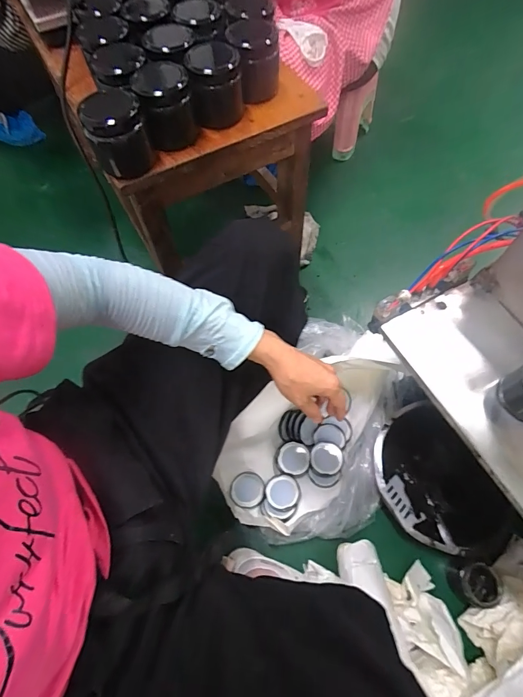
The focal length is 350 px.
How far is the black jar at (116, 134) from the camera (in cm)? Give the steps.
Edge pixels: (100, 90), (130, 180)
True size ≈ 10.6 cm
Apparent size = √((130 - 100)² + (180 - 90)²) = 95 px
Distance from the camera = focal length · true size / apparent size = 350 · 10.6 / 95 = 39.1 cm
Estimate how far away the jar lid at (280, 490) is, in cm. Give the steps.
Edge pixels: (282, 474), (282, 510)
True size ≈ 6.9 cm
Apparent size = 510 - 474 = 36 px
Distance from the camera = focal length · true size / apparent size = 350 · 6.9 / 36 = 67.1 cm
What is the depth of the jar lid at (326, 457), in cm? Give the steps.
Edge pixels: (326, 442), (326, 476)
True size ≈ 6.7 cm
Apparent size = 476 - 442 = 34 px
Distance from the camera = focal length · true size / apparent size = 350 · 6.7 / 34 = 69.0 cm
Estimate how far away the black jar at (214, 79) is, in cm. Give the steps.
Edge pixels: (207, 41), (226, 128)
True size ≈ 11.2 cm
Apparent size = √((226 - 207)² + (128 - 41)²) = 89 px
Distance from the camera = focal length · true size / apparent size = 350 · 11.2 / 89 = 44.0 cm
